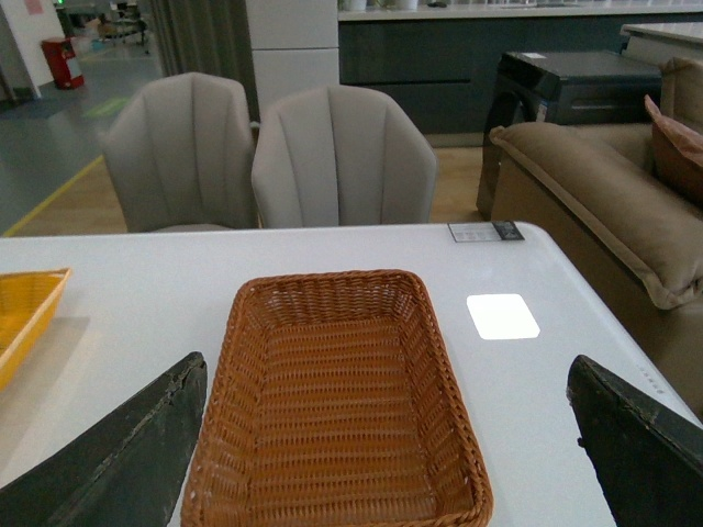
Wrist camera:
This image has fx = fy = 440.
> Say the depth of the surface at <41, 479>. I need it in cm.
6.2 centimetres
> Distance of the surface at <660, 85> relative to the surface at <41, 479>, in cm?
205.9 centimetres
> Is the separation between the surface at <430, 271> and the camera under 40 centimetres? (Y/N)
N
